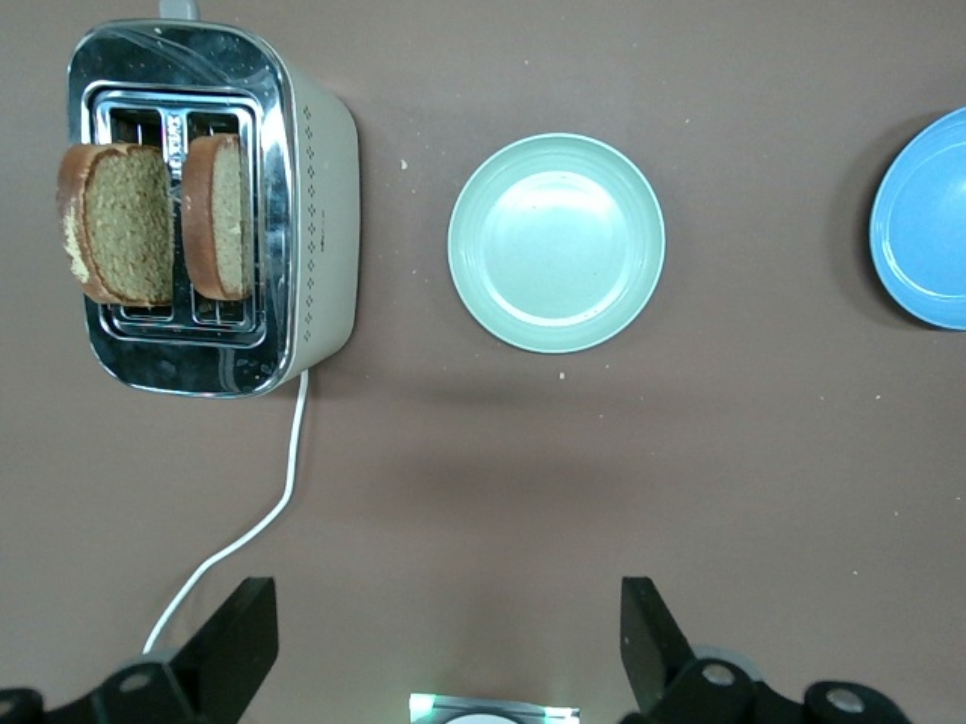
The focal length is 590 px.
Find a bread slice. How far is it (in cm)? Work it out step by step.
Pixel: (112, 187)
Endpoints: (115, 144), (115, 302)
Apparent span = 302 - 144 = 158 px
Real span ≈ 9.9 cm
Depth = focal length · real span / apparent span = 590 · 9.9 / 158 = 37.0 cm
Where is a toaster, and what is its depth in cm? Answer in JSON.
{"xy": [162, 82], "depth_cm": 37.0}
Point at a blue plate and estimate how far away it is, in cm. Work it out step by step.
Pixel: (916, 230)
Endpoints: (918, 136), (918, 315)
Apparent span = 315 - 136 = 179 px
Real span ≈ 15.8 cm
Depth = focal length · real span / apparent span = 590 · 15.8 / 179 = 52.1 cm
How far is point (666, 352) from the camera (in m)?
0.574
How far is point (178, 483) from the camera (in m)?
0.631
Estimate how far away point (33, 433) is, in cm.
62.8
